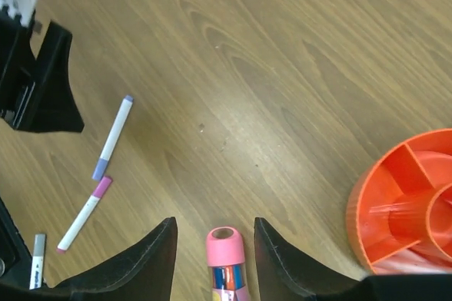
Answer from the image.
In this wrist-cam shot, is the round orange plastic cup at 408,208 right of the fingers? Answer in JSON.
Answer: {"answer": true}
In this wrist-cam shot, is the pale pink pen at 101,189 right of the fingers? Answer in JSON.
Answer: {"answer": false}
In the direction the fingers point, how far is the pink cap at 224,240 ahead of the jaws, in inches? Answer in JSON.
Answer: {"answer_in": 3.2}
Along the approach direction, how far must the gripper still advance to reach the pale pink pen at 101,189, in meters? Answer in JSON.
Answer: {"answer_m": 0.175}
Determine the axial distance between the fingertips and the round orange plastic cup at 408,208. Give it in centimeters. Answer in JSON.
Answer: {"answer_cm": 6.6}
